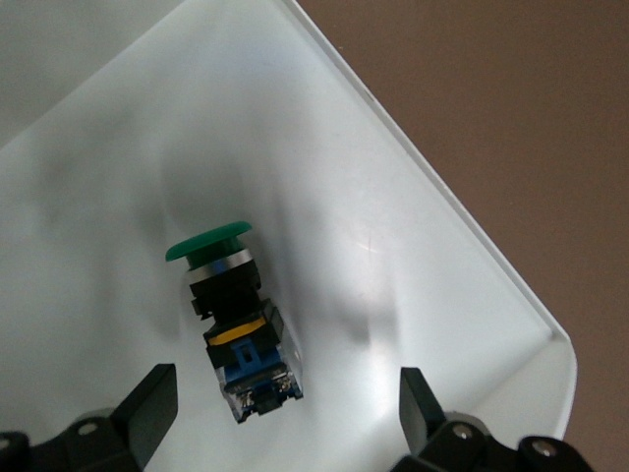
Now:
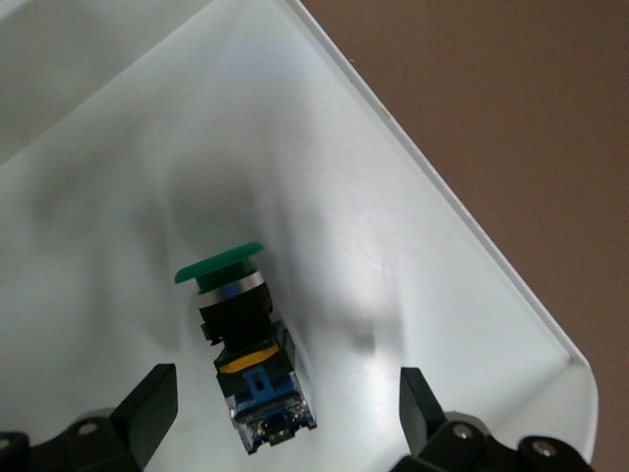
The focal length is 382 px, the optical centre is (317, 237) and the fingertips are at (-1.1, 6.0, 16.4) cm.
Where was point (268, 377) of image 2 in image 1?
[255, 349]
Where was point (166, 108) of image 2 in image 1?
[158, 95]
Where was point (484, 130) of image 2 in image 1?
[472, 115]
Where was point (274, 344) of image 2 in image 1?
[261, 317]
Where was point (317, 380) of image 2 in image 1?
[311, 364]
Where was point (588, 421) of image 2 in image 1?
[566, 389]
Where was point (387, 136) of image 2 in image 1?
[372, 118]
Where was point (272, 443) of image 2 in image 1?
[260, 413]
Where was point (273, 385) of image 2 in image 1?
[261, 357]
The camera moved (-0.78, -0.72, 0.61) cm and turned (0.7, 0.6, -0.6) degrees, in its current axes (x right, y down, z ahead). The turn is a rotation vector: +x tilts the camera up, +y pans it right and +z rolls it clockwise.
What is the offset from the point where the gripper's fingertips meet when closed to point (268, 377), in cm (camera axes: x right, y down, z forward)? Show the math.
Match in image 1: (255, 349)
Lens distortion: small
Without the rotation = (255, 349) rotated by (-0.7, -0.6, 0.6) degrees = (249, 354)
Disparity in y = 354 - 377 = -23 px
Pixels from centre = 354 - 237 = 117 px
Depth = (focal length × move down - pixels from centre × move ahead) / disparity = (382 × (-0.72) - 117 × 0.61) / (-23) = (-275.04 - 71.37) / (-23) = -346.41 / (-23) = 15.1 cm
Right of the camera = (x - centre x) × depth / focal length = (268 - 317) × 15.1 / 382 = -1.9 cm
Down from the camera = (y - centre y) × depth / focal length = (377 - 237) × 15.1 / 382 = 5.5 cm
Offset = (right, down, depth) - fingertips = (-1.9, 5.5, 15.1) - (-1.1, 6.0, 16.4) = (-0.8, -0.5, -1.3) cm
Between the fingers? yes
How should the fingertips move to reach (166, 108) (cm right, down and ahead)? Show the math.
Match in image 1: (158, 95)
Lens distortion: small
Without the rotation = (158, 95) rotated by (-0.7, -0.6, 0.6) degrees = (155, 98)
Disparity in x = 155 - 166 = -11 px
Pixels from centre = 155 - 317 = -162 px
Depth = (focal length × move right - pixels from centre × move ahead) / disparity = (382 × (-0.78) - (-162) × 0.61) / (-11) = (-297.96 - (-98.82)) / (-11) = -199.14 / (-11) = 18.1 cm
Right of the camera = (x - centre x) × depth / focal length = (166 - 317) × 18.1 / 382 = -7.2 cm
Down from the camera = (y - centre y) × depth / focal length = (108 - 237) × 18.1 / 382 = -6.1 cm
Offset = (right, down, depth) - fingertips = (-7.2, -6.1, 18.1) - (-1.1, 6.0, 16.4) = (-6.1, -12.1, 1.7) cm
Between the fingers? no
